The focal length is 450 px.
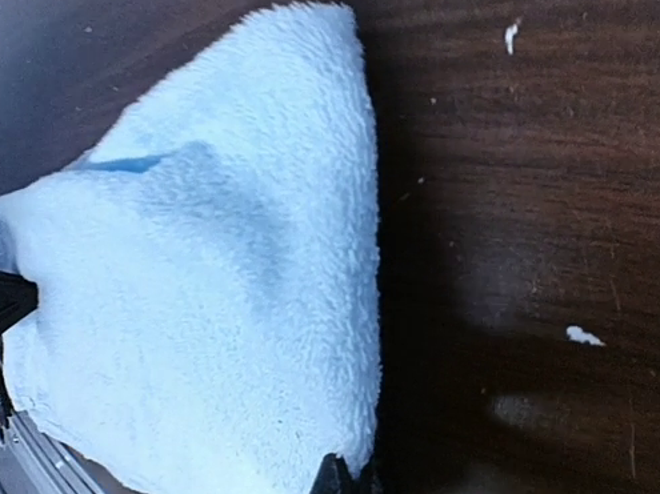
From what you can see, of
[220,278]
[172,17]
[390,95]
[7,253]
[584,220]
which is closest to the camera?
[584,220]

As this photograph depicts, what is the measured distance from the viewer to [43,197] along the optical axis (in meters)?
0.194

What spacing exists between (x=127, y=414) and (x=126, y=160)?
0.115 m

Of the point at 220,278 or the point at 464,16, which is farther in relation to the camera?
the point at 220,278

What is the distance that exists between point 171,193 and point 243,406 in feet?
0.232

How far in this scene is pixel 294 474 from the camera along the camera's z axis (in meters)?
0.122

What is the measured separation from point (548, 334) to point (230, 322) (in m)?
0.088

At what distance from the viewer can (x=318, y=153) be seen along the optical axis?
10.6cm

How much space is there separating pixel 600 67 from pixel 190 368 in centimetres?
15.1

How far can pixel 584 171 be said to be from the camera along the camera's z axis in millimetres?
83

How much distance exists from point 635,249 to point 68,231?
0.215m

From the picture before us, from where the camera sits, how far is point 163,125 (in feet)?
0.467

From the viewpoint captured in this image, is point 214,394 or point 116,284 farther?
point 116,284

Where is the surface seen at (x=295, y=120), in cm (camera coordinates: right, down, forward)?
(-0.9, -3.1, 10.9)

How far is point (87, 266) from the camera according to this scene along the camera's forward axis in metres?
0.186

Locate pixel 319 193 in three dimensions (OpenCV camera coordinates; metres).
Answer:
(-0.003, -0.013, 0.107)

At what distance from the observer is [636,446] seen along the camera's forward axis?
3.11 inches

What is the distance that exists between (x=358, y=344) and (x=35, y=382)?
277 millimetres

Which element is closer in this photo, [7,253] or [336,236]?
[336,236]

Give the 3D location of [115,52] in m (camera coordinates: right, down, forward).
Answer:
(-0.105, -0.093, 0.188)

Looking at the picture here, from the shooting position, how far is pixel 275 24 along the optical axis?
0.106 metres

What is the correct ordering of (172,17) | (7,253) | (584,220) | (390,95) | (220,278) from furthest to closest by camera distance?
(7,253)
(172,17)
(220,278)
(390,95)
(584,220)

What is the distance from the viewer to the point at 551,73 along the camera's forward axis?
0.278 ft
